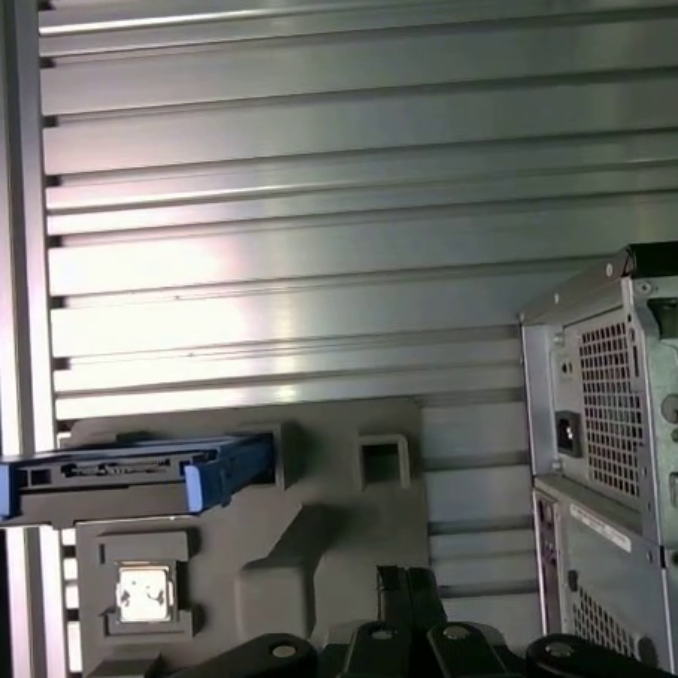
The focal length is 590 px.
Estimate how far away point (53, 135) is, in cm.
38.2
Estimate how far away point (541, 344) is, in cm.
35.8
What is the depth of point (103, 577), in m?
0.359
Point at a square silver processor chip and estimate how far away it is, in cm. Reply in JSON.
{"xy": [145, 586], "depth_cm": 34.9}
